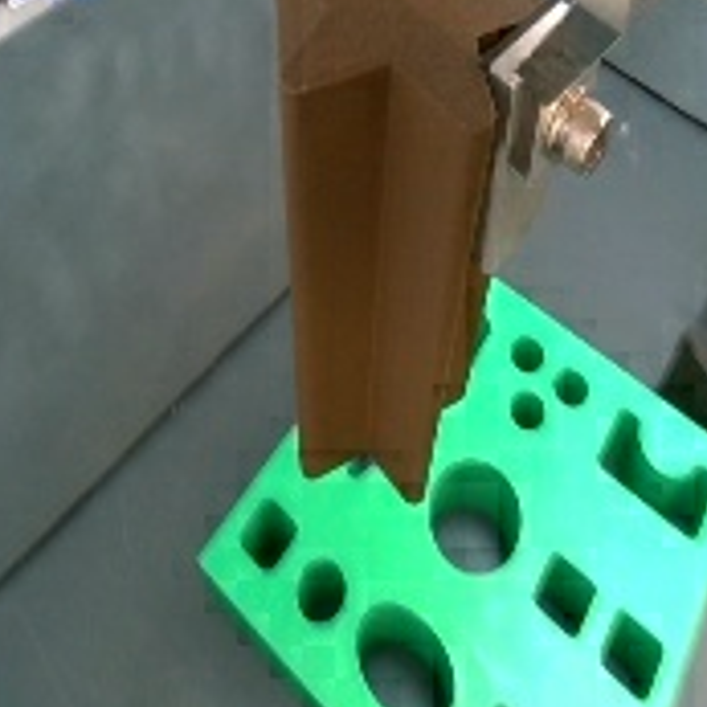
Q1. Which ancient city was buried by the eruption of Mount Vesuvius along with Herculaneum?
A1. Pompeii was buried along with Herculaneum in 79 AD.

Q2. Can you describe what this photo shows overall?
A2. A long brown piece with a grooved side hangs over a bright green board that has holes of various shapes cut into it. A metal part with a bolt is beside the brown piece. The surfaces around them are grey.

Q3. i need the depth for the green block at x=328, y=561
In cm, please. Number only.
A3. 36.2

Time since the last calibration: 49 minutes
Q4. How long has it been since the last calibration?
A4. 49 minutes

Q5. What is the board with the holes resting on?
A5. The board is resting on a grey surface.

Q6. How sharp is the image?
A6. Somewhat soft and low in detail

